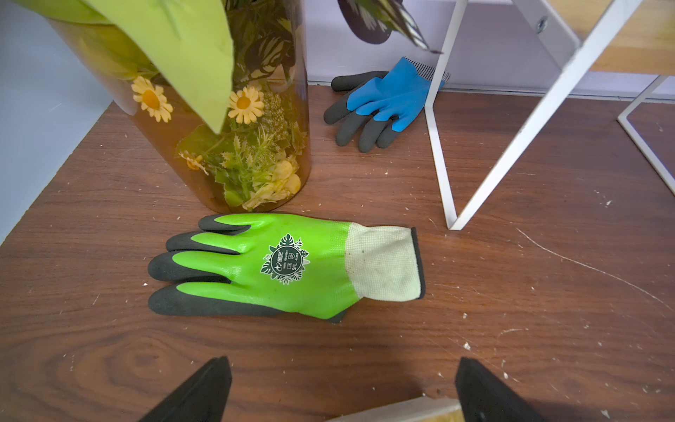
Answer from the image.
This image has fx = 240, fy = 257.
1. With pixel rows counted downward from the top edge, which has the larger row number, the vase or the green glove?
the green glove
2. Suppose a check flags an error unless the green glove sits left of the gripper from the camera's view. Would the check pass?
yes
